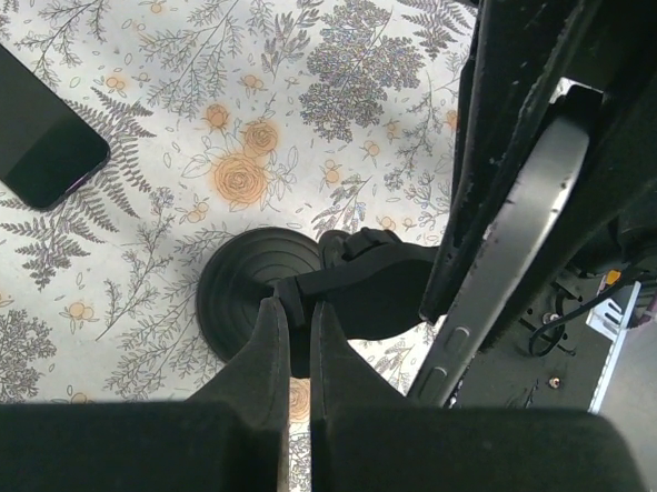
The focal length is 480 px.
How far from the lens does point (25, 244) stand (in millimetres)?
324

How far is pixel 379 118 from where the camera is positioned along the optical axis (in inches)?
17.00

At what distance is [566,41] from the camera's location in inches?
3.22

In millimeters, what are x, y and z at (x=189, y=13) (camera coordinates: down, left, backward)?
(-197, 118, -400)

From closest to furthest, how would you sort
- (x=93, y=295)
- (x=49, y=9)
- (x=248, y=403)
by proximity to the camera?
(x=248, y=403) < (x=93, y=295) < (x=49, y=9)

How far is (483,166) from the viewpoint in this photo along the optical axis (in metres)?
0.10

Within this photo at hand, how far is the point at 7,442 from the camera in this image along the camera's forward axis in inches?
1.24

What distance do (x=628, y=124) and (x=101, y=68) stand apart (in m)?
0.38

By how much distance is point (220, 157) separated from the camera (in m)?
0.38

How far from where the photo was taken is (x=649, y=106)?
0.08 metres

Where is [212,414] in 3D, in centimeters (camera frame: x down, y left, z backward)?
(1.2, 0.8, -3.4)

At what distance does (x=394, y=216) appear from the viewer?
414mm

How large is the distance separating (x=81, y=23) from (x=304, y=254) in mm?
255

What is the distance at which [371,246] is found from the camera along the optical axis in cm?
16.4

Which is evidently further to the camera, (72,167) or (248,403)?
(72,167)

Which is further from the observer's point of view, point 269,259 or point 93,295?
point 269,259

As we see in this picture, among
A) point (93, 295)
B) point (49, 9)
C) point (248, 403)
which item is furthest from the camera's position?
point (49, 9)

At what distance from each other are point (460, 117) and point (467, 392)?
0.31m

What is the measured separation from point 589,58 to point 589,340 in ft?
1.37

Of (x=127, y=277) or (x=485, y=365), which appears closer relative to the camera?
(x=127, y=277)

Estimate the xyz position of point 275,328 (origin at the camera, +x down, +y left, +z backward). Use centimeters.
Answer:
(2.0, 1.3, -11.4)

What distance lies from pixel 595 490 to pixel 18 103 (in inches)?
16.00
